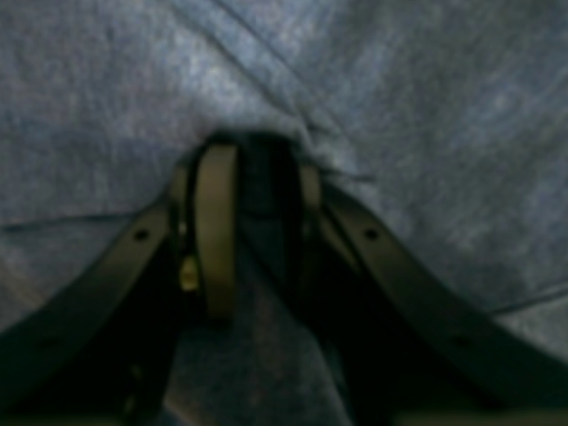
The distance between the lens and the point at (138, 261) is 7.0 cm.
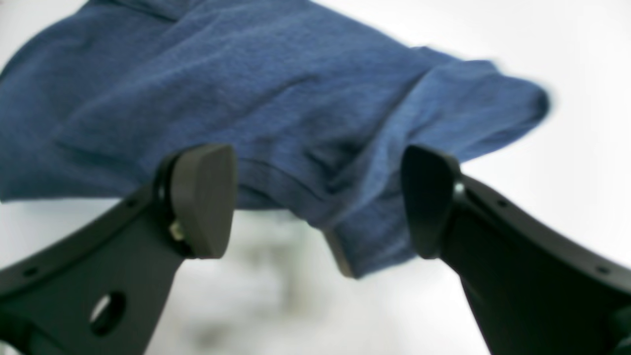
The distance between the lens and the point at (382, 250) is 18.8 cm.
